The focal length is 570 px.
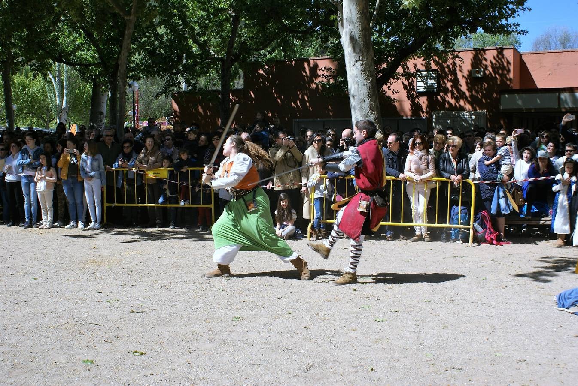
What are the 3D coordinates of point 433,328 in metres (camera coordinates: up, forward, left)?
(-1.21, 5.10, -1.30)

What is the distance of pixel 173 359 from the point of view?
4.42 metres

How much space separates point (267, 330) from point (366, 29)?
7.62 metres

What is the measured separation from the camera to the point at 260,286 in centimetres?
654

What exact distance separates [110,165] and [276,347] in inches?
309

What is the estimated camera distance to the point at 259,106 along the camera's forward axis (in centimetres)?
2516

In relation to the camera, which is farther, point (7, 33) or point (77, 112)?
point (77, 112)

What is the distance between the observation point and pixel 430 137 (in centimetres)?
1201

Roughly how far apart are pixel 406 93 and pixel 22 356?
67.7 feet

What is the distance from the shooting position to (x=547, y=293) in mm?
6254

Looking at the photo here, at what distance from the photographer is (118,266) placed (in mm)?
7734

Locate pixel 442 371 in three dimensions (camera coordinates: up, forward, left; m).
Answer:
(-1.31, 4.20, -1.13)

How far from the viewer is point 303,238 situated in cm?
1004

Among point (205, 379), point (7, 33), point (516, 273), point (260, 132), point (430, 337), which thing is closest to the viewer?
point (205, 379)

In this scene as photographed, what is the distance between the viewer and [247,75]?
2464 cm

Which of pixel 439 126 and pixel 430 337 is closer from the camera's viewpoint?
pixel 430 337

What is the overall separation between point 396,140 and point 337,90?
12239mm

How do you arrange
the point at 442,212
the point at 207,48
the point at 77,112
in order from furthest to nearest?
1. the point at 77,112
2. the point at 207,48
3. the point at 442,212

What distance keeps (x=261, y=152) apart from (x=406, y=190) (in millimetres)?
3623

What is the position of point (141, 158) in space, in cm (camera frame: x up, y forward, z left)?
(67, 1110, 288)

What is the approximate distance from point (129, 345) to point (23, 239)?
20.6ft

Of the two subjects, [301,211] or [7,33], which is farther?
[7,33]

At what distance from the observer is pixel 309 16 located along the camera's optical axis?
18969 mm
